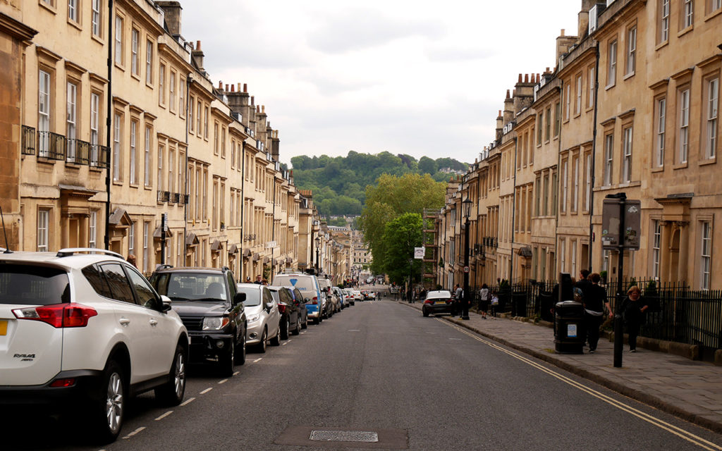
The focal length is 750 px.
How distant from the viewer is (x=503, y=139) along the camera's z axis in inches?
2039

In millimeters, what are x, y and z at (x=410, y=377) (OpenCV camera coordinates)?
(885, 2745, 13586)

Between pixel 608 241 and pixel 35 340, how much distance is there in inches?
435

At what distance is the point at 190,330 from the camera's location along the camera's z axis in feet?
42.9

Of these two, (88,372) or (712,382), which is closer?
(88,372)

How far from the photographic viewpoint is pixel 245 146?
2073 inches

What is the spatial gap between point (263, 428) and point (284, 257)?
66.4 meters

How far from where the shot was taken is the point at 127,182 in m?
27.0

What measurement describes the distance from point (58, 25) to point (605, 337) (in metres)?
17.6

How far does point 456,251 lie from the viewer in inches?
2965

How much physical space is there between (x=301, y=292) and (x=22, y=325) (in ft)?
85.8

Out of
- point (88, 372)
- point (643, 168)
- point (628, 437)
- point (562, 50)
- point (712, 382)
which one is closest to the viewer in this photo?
point (88, 372)

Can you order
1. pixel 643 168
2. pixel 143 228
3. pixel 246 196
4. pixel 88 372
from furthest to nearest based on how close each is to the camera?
1. pixel 246 196
2. pixel 143 228
3. pixel 643 168
4. pixel 88 372

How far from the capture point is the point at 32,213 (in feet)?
60.6

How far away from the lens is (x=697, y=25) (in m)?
19.6

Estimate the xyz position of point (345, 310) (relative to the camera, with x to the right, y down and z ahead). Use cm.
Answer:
(-115, 644, 5697)

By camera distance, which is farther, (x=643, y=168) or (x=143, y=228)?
(x=143, y=228)

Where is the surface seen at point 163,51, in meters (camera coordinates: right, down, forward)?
(-8.34, -7.33, 31.70)

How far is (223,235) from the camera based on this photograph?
4528 cm

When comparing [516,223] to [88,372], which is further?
[516,223]

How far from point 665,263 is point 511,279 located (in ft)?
79.9

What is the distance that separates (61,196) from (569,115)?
2221 cm

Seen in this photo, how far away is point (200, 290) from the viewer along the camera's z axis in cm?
1424
